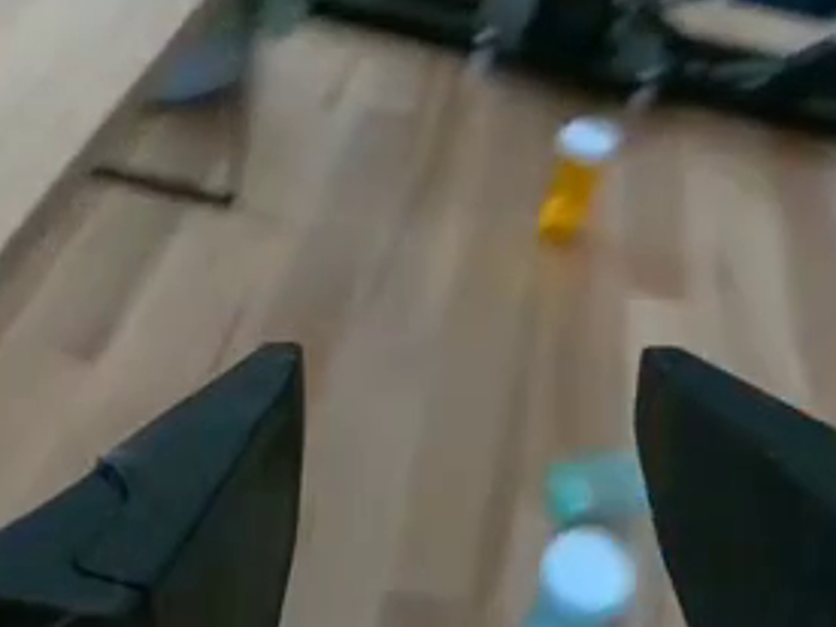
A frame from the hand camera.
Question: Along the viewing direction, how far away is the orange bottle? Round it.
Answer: 49 centimeters

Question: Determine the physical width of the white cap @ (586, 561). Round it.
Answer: 3 centimeters

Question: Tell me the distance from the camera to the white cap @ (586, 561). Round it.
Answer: 30 centimeters

